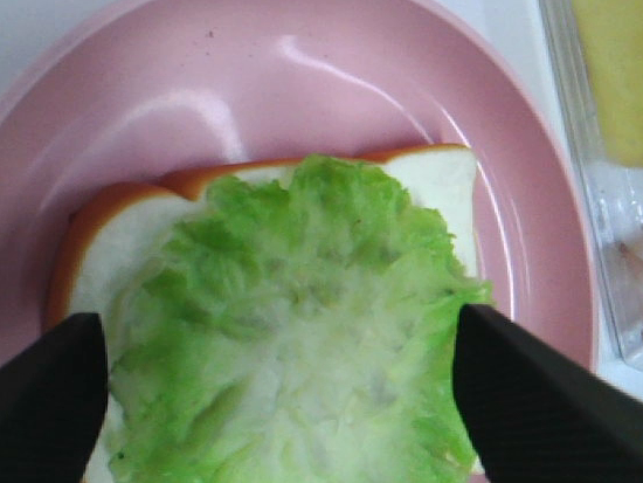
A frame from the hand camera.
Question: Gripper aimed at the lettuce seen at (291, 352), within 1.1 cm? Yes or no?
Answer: no

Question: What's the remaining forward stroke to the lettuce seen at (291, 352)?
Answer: 2.8 cm

